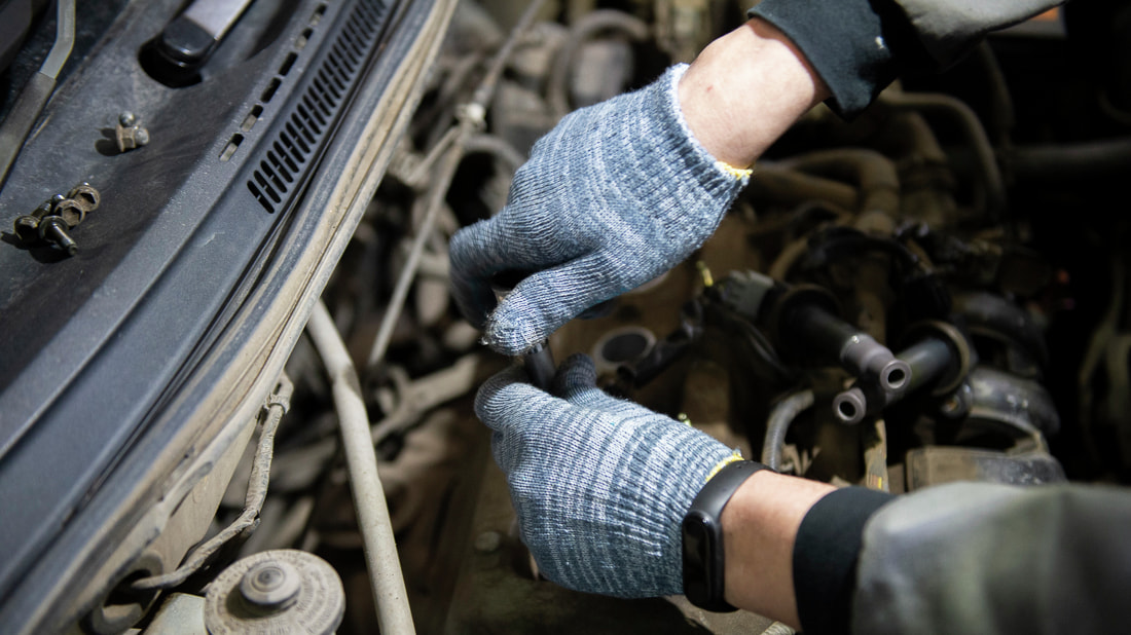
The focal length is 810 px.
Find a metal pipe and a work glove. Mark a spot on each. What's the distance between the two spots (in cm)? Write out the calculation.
Metal pipe: pixel (363, 478), depth ≈ 42.4 cm
Work glove: pixel (592, 216), depth ≈ 39.0 cm
Difference across the image ≈ 17.9 cm
Depth difference = 42.4 - 39.0 = 3.4 cm
Total distance = √(difference across the image² + depth difference²) = √(17.9² + 3.4²) = 18.2 cm
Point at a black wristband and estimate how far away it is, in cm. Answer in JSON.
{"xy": [710, 536], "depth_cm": 33.4}
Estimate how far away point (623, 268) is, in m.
0.398
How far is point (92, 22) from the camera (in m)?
0.450
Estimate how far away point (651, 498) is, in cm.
35.3
